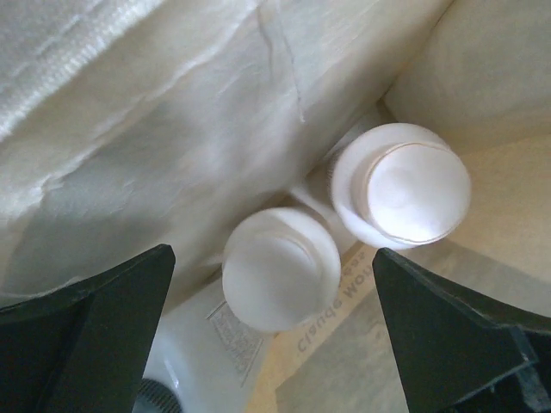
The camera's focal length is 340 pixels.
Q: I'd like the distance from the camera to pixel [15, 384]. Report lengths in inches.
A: 2.5 in
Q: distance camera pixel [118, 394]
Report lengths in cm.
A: 10.2 cm
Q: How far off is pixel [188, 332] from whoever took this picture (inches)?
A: 6.7 in
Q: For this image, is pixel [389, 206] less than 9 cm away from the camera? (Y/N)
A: N
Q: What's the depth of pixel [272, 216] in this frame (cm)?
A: 16.9 cm
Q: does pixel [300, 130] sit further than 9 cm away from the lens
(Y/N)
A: Y
